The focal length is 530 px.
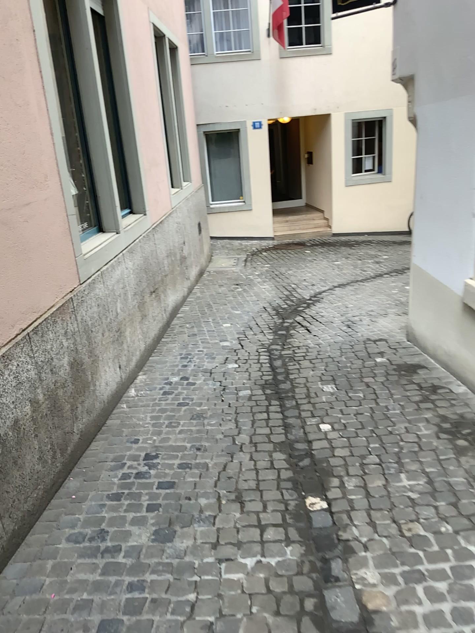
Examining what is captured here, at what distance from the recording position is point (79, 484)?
287cm

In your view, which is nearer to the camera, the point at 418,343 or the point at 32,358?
the point at 32,358

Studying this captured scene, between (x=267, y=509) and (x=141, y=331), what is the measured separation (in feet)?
8.41

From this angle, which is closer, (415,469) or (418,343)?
(415,469)

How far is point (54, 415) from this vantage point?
9.40ft

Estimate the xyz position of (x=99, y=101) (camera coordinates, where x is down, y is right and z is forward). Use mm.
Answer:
(-1623, -1072, 4105)

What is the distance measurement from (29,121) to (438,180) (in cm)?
275

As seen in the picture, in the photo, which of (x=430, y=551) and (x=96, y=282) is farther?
(x=96, y=282)

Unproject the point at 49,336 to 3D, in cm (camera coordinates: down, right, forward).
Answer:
(15, -103, 289)

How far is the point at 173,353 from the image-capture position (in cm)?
496

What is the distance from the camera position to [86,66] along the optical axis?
396 cm

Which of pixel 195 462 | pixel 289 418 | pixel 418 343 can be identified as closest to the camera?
pixel 195 462

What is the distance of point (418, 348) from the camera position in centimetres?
461

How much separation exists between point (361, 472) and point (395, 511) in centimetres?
38

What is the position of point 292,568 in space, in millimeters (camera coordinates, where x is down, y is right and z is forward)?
(1064, 228, 2160)

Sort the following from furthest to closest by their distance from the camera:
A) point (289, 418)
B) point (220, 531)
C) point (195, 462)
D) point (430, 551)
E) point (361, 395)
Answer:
point (361, 395)
point (289, 418)
point (195, 462)
point (220, 531)
point (430, 551)

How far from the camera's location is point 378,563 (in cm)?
214

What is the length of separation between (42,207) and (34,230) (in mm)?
163

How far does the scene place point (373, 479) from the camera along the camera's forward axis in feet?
8.98

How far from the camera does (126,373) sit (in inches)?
167

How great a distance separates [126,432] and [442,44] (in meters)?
3.36

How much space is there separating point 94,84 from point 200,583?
3.58 meters

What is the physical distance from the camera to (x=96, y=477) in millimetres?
2945
